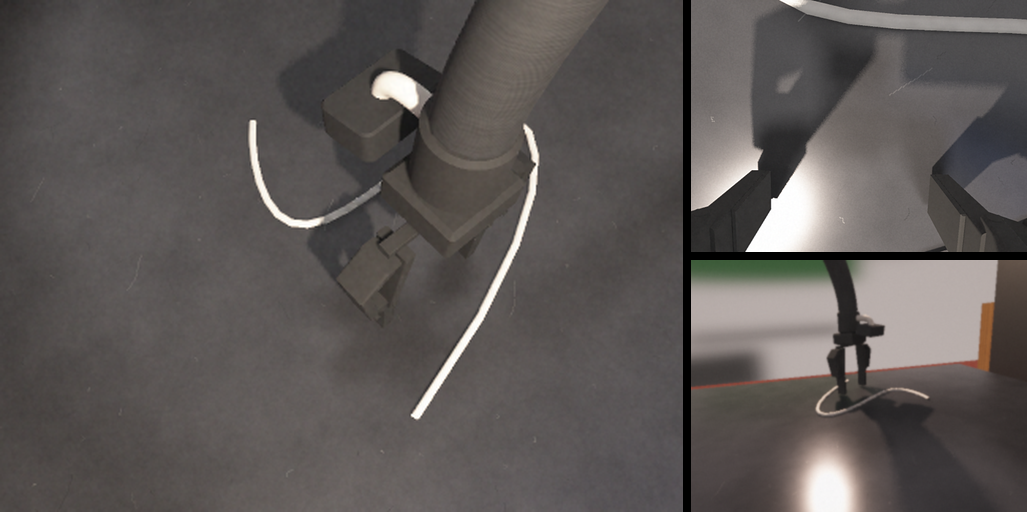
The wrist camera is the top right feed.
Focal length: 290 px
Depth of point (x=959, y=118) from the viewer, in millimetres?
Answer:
The distance between the lens and point (x=959, y=118) is 136 mm.
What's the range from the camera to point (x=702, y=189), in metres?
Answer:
Relative to the camera, point (x=702, y=189) sits at a depth of 0.14 m.
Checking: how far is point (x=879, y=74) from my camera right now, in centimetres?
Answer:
Point (x=879, y=74) has a depth from the camera of 13 cm.
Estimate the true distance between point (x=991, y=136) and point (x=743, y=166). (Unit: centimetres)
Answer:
The vector from point (x=991, y=136) to point (x=743, y=166) has a length of 12 cm.
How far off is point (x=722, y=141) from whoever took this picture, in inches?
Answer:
From the viewpoint of this photo, point (x=722, y=141) is 5 in away.
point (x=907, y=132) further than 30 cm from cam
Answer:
No.
